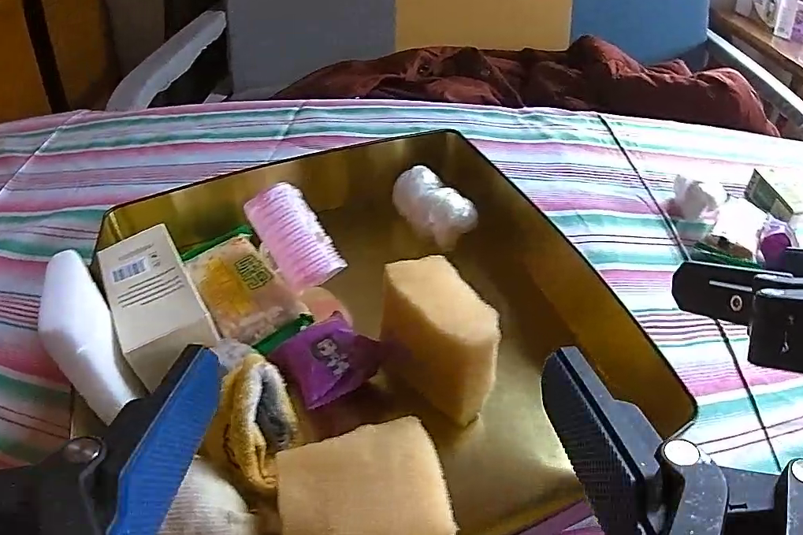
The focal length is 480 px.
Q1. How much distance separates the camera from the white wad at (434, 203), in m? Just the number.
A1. 0.320

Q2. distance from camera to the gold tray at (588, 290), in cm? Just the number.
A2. 25.2

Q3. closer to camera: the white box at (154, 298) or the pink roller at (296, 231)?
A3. white box

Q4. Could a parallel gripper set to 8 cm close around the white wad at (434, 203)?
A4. yes

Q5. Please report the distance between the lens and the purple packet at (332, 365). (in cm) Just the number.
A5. 22.8

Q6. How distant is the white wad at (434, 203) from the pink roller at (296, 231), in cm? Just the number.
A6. 9.4

